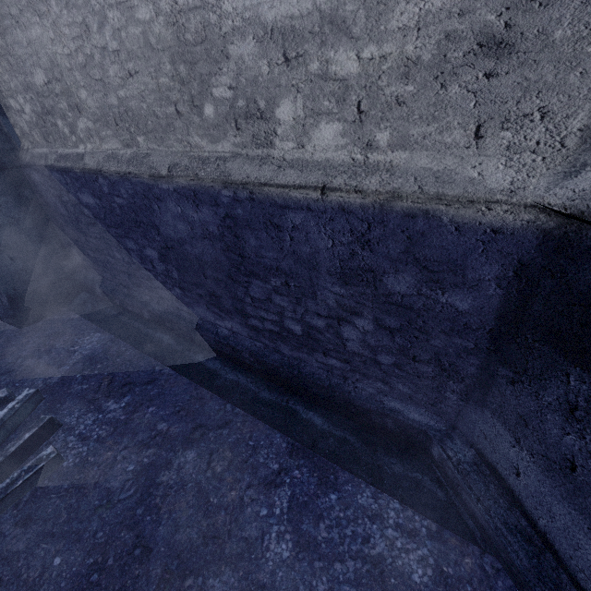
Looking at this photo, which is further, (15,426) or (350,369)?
(15,426)

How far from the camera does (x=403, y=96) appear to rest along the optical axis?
1.58 m

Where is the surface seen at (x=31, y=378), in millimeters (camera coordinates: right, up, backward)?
(-3543, -1111, -3971)

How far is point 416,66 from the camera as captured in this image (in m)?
1.49

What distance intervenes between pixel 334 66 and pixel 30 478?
4181 mm

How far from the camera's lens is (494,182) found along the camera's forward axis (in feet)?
4.98

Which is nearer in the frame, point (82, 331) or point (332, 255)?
point (332, 255)

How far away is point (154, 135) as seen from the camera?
2.77 m

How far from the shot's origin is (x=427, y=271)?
184 centimetres

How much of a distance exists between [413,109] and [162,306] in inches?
154

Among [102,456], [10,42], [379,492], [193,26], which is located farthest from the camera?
[10,42]

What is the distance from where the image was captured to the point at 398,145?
172 centimetres

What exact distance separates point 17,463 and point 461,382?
4.22 metres

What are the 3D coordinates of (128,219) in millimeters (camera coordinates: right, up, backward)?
(-1965, 898, -3484)

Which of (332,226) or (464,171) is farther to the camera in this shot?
(332,226)

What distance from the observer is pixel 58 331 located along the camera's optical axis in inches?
188

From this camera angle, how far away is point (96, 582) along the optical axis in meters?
2.23

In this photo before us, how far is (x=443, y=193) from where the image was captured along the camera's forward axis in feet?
5.30

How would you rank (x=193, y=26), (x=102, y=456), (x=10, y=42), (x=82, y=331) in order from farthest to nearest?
(x=82, y=331), (x=10, y=42), (x=102, y=456), (x=193, y=26)

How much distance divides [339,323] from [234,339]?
1.62m

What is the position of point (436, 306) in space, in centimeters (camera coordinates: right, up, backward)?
(93, -7, -195)

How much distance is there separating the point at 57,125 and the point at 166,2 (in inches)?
99.8

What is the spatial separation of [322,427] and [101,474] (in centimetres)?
222
